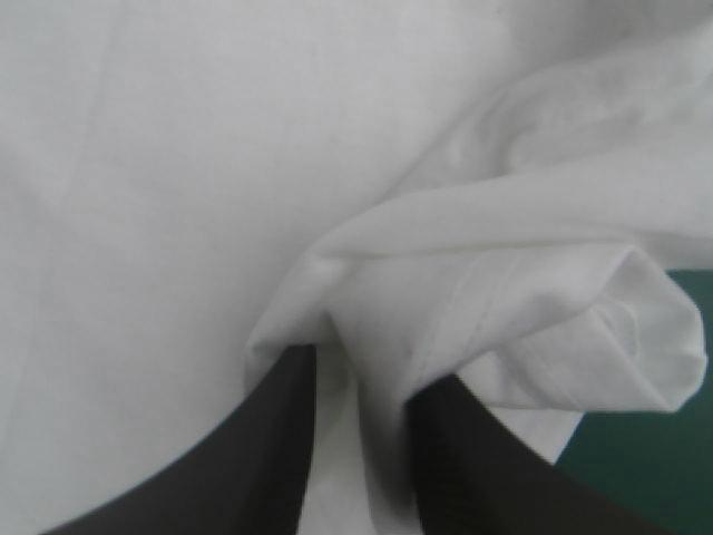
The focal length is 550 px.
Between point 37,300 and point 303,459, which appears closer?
point 303,459

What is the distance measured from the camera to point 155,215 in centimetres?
15.1

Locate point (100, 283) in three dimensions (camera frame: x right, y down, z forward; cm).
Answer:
(-7.3, 1.2, 15.9)

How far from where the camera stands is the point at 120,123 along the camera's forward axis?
145mm

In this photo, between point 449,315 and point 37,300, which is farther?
point 37,300

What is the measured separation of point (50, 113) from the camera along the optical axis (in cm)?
14.7

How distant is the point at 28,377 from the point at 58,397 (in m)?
0.011

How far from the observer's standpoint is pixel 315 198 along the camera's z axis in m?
0.142

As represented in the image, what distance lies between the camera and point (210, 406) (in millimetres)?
165

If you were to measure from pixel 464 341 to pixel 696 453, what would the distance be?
0.083 m

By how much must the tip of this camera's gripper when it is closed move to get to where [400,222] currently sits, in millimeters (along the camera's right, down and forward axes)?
(9, -37, 8)

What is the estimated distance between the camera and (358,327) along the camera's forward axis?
0.398ft

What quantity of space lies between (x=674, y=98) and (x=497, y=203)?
41 mm

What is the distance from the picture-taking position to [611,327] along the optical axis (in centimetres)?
12.8

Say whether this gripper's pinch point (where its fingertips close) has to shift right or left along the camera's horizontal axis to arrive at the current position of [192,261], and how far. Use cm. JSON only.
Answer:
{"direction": "left", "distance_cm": 4.6}

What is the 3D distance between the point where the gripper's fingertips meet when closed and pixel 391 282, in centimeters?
2.4

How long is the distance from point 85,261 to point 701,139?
15.6 centimetres

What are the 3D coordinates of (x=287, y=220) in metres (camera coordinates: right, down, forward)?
(-0.018, -0.006, 0.145)

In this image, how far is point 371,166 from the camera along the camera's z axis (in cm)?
13.8

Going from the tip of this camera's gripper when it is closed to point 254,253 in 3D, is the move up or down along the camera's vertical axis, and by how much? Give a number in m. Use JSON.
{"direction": "up", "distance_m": 0.029}

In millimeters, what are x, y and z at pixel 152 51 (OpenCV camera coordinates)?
(-51, -47, 138)

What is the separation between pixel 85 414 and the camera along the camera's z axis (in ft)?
0.566

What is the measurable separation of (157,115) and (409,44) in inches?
2.62

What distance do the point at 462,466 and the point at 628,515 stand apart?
0.020 meters
